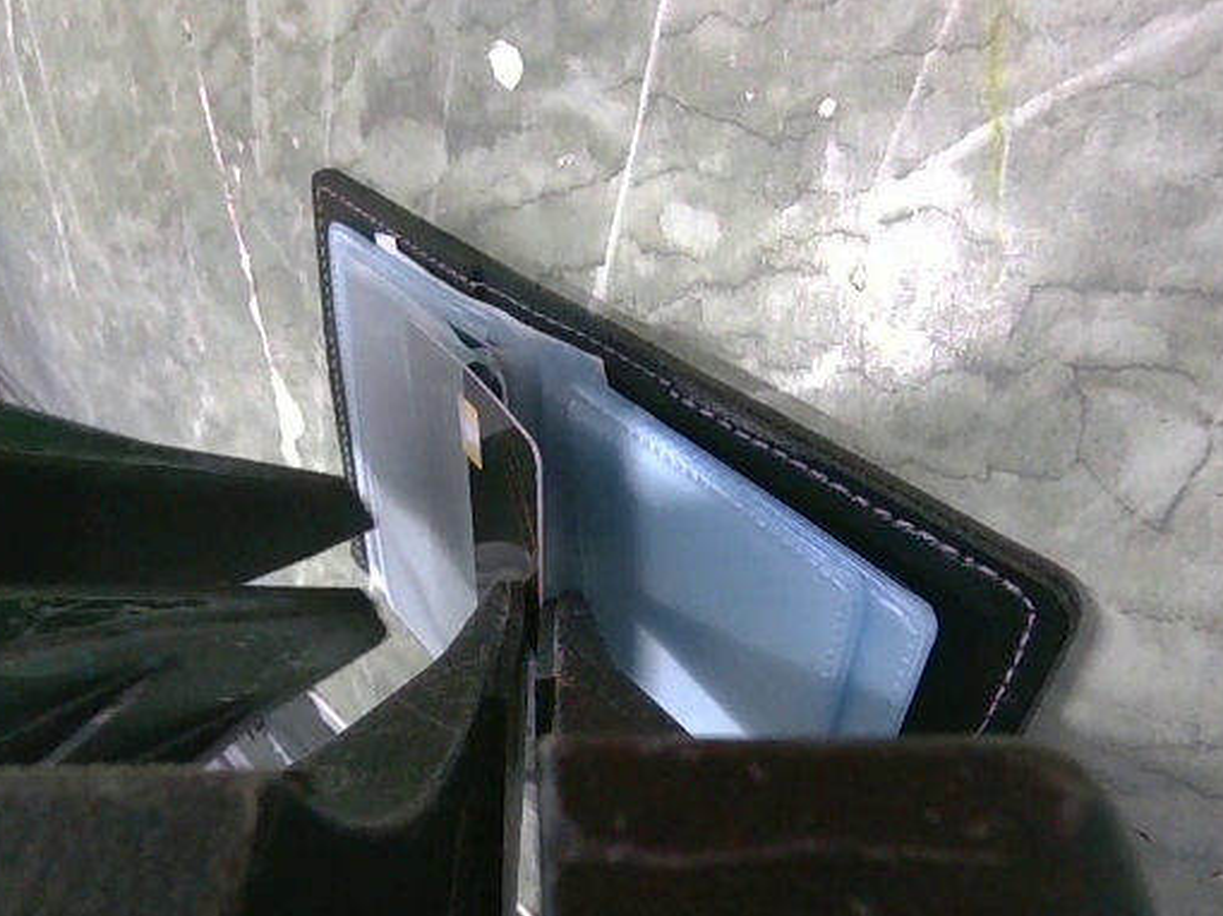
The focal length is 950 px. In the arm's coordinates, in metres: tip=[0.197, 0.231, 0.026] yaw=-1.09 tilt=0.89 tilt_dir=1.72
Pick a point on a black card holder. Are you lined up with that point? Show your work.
Black card holder: at (1005, 607)
Where the gripper would land if lowered straight down: (592, 575)
Gap right in the picture ~ 0.060 m
Gap up in the picture ~ 0.032 m, after correcting for the viewing angle (in raw pixels, the point is below the landing spot)
Picture right, in the arm's axes = (cos(yaw), sin(yaw)) = (cos(-1.09), sin(-1.09)) = (0.462, -0.887)
Picture up, in the arm's axes = (-sin(yaw), cos(yaw)) = (0.887, 0.462)
Move = gap right * picture right + gap up * picture up = 0.060 * (0.462, -0.887) + 0.032 * (0.887, 0.462) = (0.056, -0.038) m
Target = tip + move = (0.197, 0.231) + (0.056, -0.038) = (0.253, 0.193) m
Length of the move = sqrt(0.056**2 + (-0.038)**2) = 0.068 m
Lined up (within 0.02 m)? 0.068 >= 0.02, so no
